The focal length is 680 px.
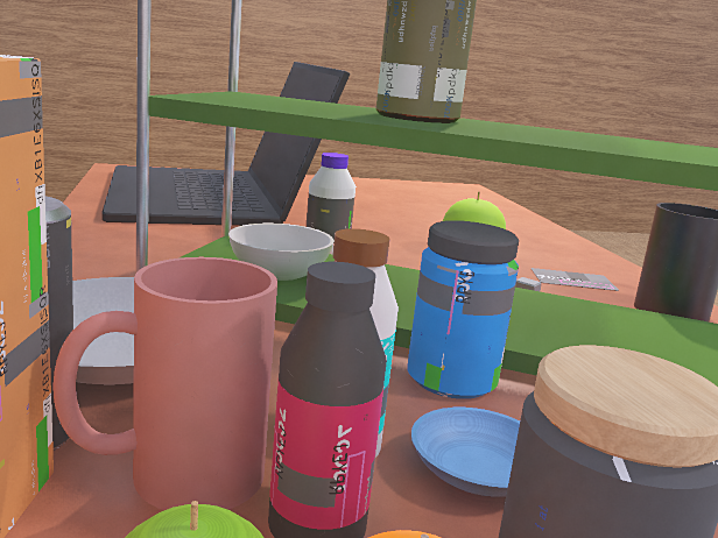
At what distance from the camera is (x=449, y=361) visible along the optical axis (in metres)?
0.462

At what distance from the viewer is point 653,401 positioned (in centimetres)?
24.8

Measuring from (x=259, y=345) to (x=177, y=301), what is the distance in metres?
0.046

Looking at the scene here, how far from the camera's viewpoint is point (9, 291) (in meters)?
0.283

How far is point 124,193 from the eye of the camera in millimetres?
914

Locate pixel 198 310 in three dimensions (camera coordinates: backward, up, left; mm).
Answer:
(-299, -18, 71)

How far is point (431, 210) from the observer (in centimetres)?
106.6

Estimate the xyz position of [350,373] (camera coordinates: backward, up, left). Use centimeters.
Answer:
(-28.9, -4.4, 0.4)

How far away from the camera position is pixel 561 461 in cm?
24.6

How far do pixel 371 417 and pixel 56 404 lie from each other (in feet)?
0.480

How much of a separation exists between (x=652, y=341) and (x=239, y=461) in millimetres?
387

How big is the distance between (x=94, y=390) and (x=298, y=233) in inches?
11.46

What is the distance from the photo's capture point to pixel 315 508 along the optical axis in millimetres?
306

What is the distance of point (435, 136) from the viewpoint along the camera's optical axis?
19.61 inches

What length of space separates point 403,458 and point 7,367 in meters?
0.219

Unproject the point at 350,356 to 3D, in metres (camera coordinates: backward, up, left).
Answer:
(-0.289, -0.037, 0.004)

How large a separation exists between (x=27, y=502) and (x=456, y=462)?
0.736 ft

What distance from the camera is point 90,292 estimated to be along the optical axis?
0.527m
